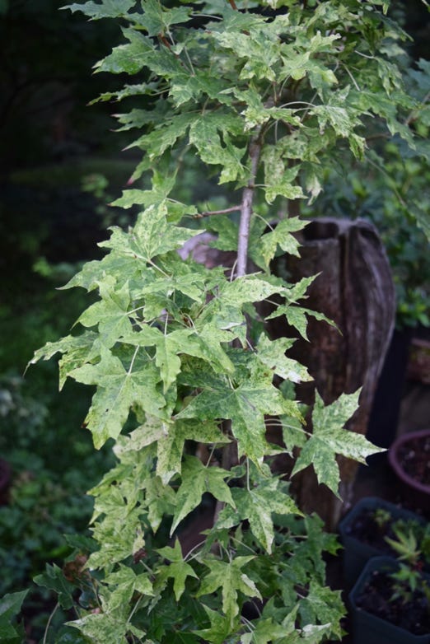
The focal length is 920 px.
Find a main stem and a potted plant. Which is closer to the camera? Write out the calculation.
Main stem: at (240, 269), depth ≈ 124.8 cm
Potted plant: at (377, 534), depth ≈ 181.1 cm
Comparison: 124.8 < 181.1
Closer: main stem
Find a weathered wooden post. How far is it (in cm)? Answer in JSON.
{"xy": [345, 349], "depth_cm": 166.3}
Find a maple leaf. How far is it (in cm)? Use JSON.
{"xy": [237, 405], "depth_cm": 109.1}
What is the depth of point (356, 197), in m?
2.23
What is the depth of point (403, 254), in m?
2.19
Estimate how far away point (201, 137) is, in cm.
121.8
